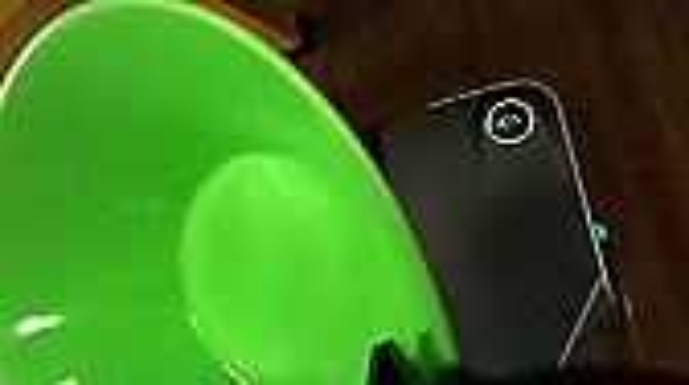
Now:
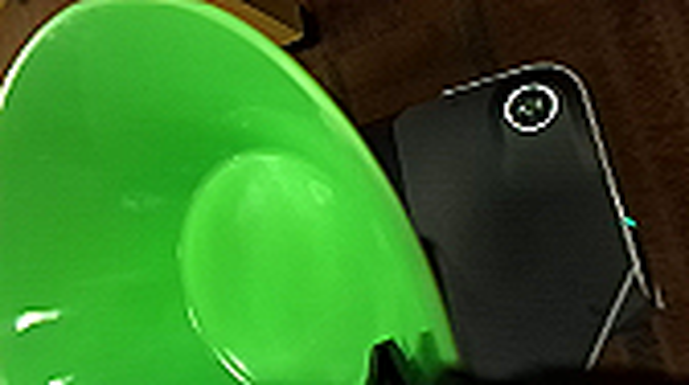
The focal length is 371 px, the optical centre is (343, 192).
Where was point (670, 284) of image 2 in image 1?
[644, 293]
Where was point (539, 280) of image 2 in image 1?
[514, 286]
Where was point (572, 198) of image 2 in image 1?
[546, 208]
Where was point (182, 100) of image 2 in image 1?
[173, 118]
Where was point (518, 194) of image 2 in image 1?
[497, 203]
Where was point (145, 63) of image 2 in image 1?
[141, 87]
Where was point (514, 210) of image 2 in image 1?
[493, 219]
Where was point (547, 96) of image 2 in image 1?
[526, 111]
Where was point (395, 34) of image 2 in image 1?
[389, 45]
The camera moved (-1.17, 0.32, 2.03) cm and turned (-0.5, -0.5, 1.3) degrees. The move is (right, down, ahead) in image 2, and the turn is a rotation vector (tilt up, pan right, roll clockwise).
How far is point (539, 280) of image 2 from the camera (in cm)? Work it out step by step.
Match in image 1: (514, 286)
Lens distortion: small
Corrected for the turn = (514, 286) rotated by (0.5, 0.5, -1.3) degrees = (520, 279)
Parallax in x = 520 - 539 = -19 px
Pixels from centre = 520 - 343 = 177 px
Depth = (focal length · move right - pixels from centre · move ahead) / parallax = (371 · (-1.17) - 177 · 2.03) / (-19) = (-434.07 - 359.31) / (-19) = -793.38 / (-19) = 41.8 cm
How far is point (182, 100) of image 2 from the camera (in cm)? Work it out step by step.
Match in image 1: (173, 118)
Lens distortion: small
Corrected for the turn = (173, 118) rotated by (0.5, 0.5, -1.3) degrees = (175, 119)
Parallax in y = 119 - 100 = 19 px
Pixels from centre = 119 - 192 = -73 px
Depth = (focal length · move down - pixels from centre · move ahead) / parallax = (371 · 0.32 - (-73) · 2.03) / 19 = (118.72 - (-148.19)) / 19 = 266.91 / 19 = 14.0 cm
